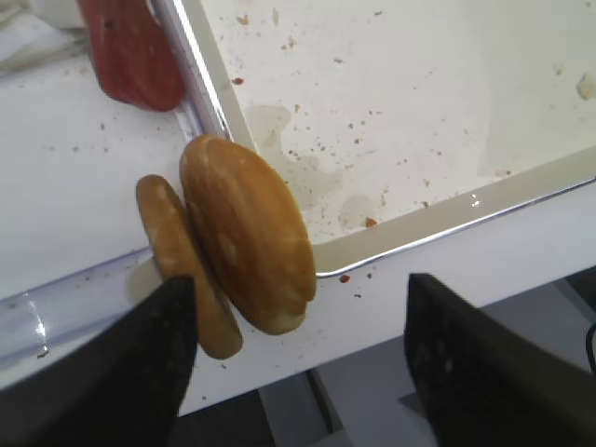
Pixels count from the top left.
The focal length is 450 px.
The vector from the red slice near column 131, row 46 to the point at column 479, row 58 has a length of 6.9 in.
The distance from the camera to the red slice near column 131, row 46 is 7.2 in.
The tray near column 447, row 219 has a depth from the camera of 9.5 in.
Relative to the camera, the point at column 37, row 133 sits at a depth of 9.1 in.
